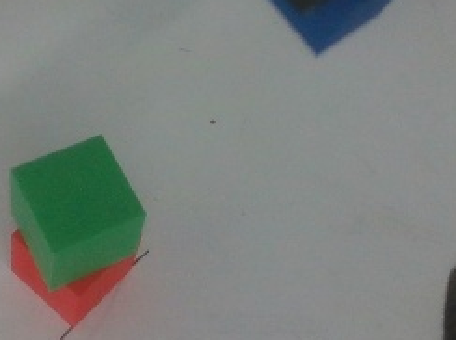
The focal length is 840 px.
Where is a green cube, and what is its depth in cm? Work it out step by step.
Location: (77, 205)
Edge pixels: (22, 235), (129, 186)
Apparent size = √((129 − 22)² + (235 − 186)²) = 118 px
Actual size ≈ 6.1 cm
Depth = focal length × actual size / apparent size = 840 × 6.1 / 118 = 43.4 cm
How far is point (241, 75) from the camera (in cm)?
60.6
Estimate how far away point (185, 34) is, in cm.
62.3
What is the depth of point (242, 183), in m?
0.554
